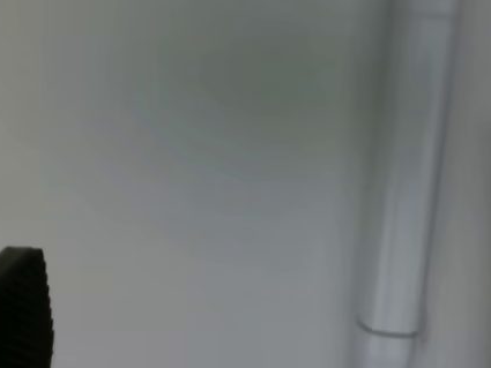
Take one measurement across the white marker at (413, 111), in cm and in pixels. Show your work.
Physical size ≈ 1.5 cm
Edges: (383, 108), (445, 115)
Size in pixels = √((445 − 383)² + (115 − 108)²) = 62 px
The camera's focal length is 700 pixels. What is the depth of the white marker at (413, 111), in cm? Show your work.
Distance from the camera = focal length × physical size ÷ size in pixels = 700 × 1.5 ÷ 62 = 16.9 cm
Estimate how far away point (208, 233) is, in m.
0.168
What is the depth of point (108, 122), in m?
0.164
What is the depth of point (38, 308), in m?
0.106
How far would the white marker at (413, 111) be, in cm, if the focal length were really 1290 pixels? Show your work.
Distance from the camera = focal length × physical size ÷ size in pixels = 1290 × 1.5 ÷ 62 = 31.2 cm
